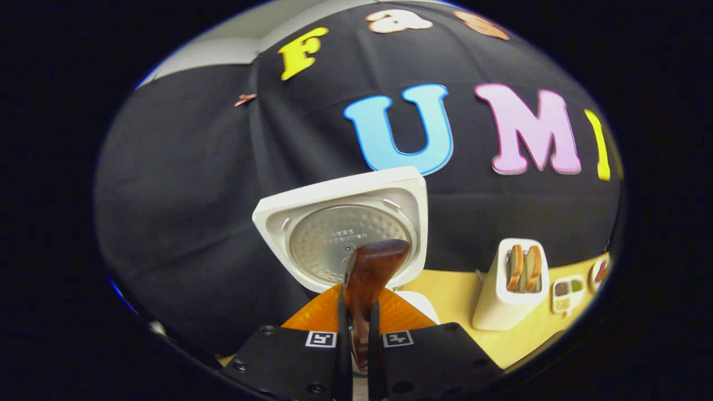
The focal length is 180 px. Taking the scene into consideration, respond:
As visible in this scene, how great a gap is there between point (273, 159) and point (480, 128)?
744mm

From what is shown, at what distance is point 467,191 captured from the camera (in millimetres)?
462

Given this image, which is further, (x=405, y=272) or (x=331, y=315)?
(x=405, y=272)

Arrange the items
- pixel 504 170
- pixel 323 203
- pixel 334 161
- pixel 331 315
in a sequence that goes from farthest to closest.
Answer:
pixel 334 161 > pixel 504 170 > pixel 323 203 > pixel 331 315

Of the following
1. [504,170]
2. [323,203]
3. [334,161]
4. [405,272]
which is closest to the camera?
[323,203]

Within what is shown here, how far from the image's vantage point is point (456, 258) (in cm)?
56.1

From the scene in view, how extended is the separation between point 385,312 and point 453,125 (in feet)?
1.710

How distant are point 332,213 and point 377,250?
14.0 centimetres

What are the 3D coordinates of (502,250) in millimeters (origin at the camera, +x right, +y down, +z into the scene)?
(327, 120, 292)

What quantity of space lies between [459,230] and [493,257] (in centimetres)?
20.9

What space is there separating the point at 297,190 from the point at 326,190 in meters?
0.045

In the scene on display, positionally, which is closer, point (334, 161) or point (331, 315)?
point (331, 315)

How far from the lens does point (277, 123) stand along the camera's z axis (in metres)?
0.593

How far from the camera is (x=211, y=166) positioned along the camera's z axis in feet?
2.216

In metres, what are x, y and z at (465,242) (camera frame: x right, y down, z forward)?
(0.375, 0.152, 0.528)

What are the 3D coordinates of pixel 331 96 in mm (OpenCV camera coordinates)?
(-88, -406, 497)

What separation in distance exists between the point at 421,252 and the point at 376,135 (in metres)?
0.410

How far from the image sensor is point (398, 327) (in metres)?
0.074

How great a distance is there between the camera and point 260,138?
2.105 feet

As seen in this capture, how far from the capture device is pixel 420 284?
485 mm

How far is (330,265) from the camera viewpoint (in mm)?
268

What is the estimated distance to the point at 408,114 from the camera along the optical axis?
0.451 meters

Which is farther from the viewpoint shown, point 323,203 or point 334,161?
point 334,161
